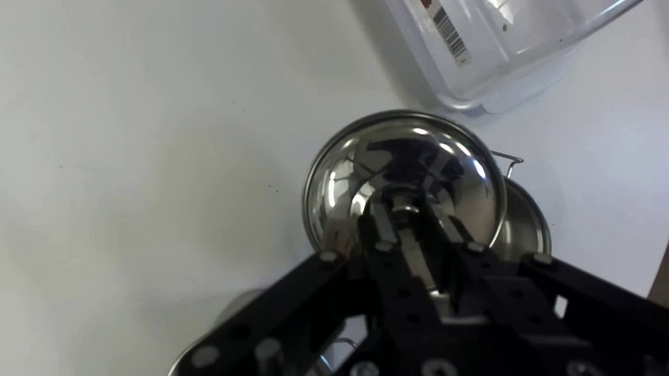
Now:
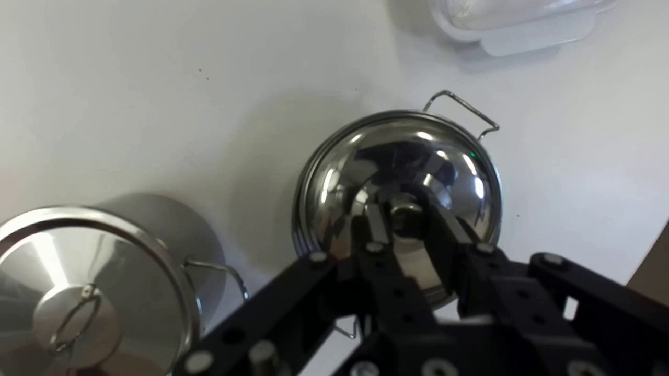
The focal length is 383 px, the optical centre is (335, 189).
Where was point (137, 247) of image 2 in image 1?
hidden
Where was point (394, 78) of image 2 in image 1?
hidden
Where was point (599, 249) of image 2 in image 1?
[632, 238]
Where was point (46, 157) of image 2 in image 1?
[174, 289]
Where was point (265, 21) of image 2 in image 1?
[310, 139]
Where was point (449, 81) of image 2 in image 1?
hidden
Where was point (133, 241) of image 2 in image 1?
hidden
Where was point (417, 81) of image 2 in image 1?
hidden
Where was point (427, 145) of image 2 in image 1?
moved
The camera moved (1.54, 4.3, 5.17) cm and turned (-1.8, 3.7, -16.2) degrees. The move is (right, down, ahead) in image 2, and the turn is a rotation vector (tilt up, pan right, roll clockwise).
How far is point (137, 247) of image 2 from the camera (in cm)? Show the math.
Match in image 1: hidden, so can't triangulate
Depth ~ 15.7 cm
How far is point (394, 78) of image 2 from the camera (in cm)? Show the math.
Match in image 1: hidden, so can't triangulate
Depth ~ 21.3 cm
